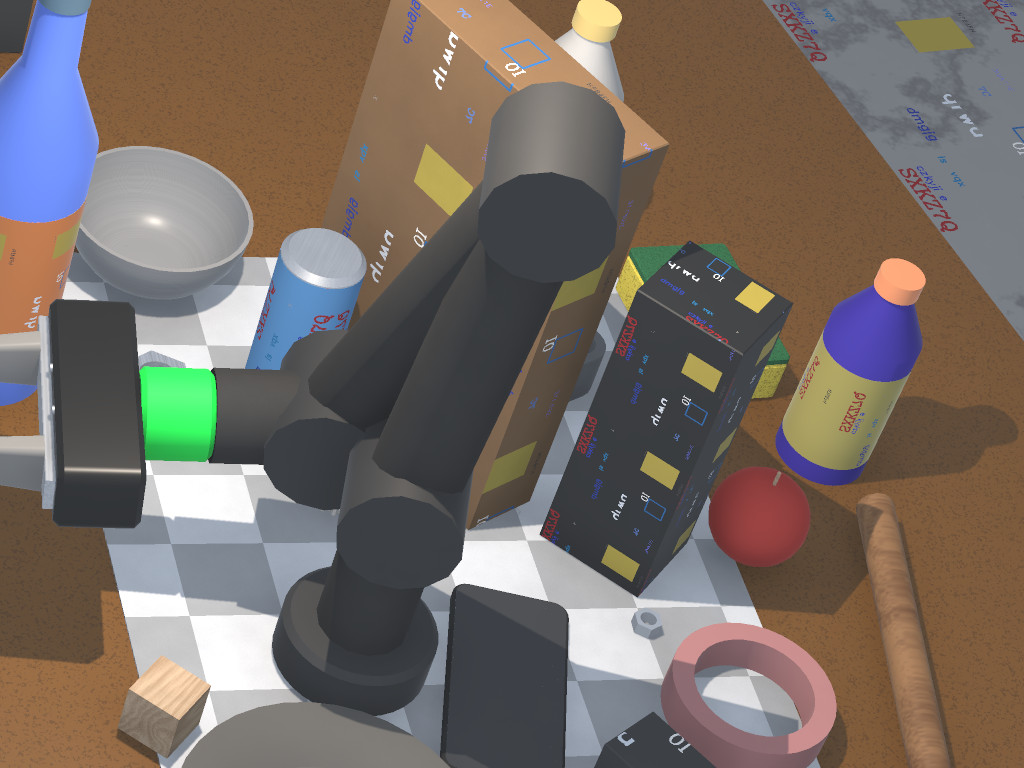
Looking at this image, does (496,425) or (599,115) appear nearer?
(599,115)

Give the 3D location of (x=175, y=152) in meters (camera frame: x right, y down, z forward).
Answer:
(-0.219, -0.151, 2.106)

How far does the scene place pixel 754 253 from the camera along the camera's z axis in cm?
228.4

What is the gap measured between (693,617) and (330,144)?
0.461 meters

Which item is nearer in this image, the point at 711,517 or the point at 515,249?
the point at 515,249

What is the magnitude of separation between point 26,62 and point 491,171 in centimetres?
33.9

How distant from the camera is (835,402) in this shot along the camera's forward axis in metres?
2.080

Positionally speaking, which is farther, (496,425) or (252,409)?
(496,425)

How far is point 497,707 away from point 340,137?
524mm

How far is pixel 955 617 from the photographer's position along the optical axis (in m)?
2.066

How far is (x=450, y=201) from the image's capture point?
1913 millimetres

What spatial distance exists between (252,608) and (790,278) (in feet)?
1.803

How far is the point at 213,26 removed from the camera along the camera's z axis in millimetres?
2305

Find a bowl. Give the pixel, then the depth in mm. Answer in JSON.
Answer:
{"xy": [161, 222], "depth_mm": 2117}

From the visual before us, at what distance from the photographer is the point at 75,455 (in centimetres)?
176.5

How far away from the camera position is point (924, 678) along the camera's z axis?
1.978m

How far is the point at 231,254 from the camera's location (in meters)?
2.084

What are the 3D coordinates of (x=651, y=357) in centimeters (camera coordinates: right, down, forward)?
(8.2, -1.6, 189.7)

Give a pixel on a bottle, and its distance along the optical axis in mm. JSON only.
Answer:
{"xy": [854, 378], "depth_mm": 2063}
